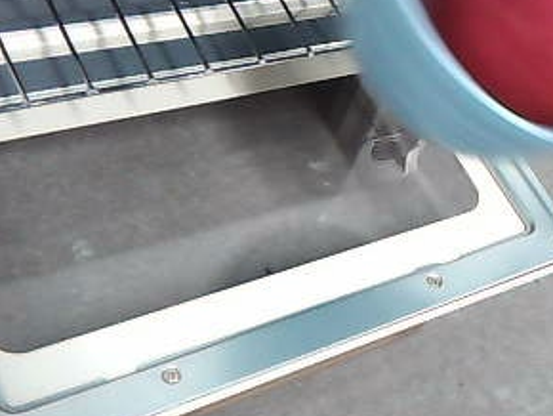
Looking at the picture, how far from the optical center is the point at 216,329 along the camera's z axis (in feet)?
1.09

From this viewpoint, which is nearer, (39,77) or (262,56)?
(39,77)

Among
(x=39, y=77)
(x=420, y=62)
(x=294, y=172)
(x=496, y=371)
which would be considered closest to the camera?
(x=420, y=62)

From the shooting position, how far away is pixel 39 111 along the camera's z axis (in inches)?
14.44

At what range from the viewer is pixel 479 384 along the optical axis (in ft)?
1.30

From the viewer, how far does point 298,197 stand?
0.43 m

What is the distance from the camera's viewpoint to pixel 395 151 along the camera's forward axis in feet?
1.53

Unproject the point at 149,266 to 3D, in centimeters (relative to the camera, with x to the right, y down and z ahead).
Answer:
(-5.6, 2.6, 39.0)

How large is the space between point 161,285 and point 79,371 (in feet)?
0.27

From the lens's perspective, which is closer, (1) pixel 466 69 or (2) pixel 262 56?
(1) pixel 466 69

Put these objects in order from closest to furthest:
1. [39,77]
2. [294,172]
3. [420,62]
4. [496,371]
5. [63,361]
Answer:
[420,62] → [63,361] → [39,77] → [496,371] → [294,172]

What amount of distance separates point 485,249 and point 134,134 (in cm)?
17.5

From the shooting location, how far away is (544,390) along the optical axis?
1.326ft

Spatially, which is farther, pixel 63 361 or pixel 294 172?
pixel 294 172

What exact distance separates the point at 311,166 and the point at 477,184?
0.09 meters

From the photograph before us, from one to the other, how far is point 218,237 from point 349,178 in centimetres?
8.2

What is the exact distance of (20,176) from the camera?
0.40m

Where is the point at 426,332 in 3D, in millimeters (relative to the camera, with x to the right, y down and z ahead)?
(71, 60, 406)

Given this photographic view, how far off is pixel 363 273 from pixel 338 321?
2.8cm

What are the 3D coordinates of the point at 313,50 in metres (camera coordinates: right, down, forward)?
(0.018, -0.074, 0.421)

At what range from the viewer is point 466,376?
398 millimetres

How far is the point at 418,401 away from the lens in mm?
383

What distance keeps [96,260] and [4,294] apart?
4.0cm
